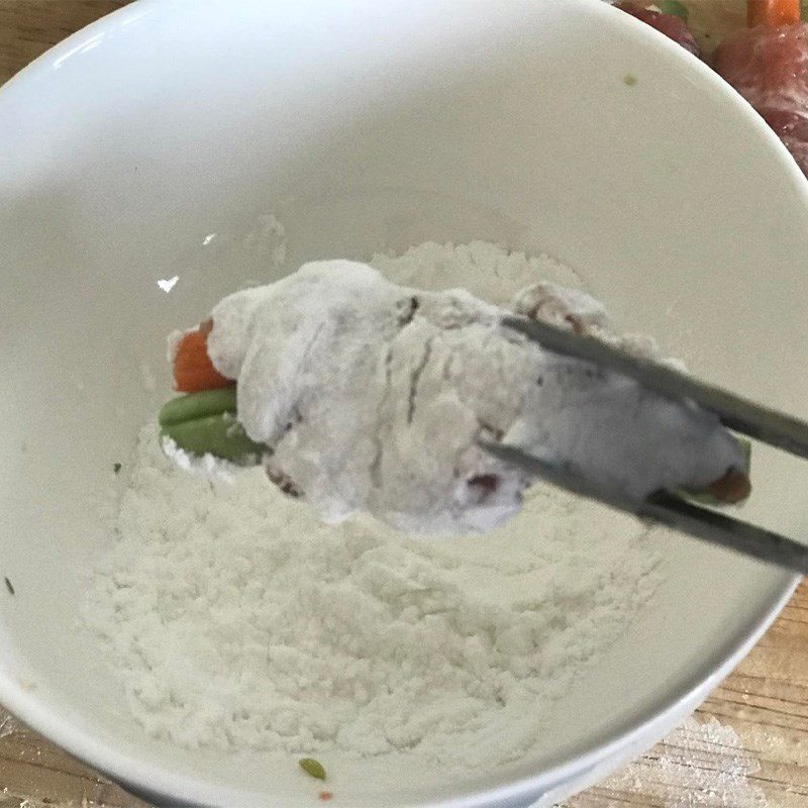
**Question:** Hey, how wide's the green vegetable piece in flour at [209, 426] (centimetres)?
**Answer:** 1.1 centimetres

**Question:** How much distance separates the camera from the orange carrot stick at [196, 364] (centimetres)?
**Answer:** 20.3 centimetres

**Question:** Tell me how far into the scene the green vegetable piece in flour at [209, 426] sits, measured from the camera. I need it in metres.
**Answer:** 0.202 metres

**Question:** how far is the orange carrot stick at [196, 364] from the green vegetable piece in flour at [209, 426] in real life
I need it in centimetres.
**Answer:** 1.0 centimetres

